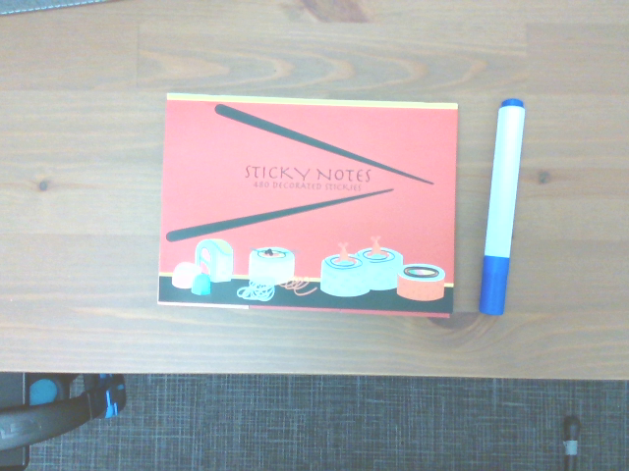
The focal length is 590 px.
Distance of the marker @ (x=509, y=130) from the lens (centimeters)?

35.3 centimeters

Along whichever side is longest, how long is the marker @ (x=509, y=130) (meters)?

0.128 meters

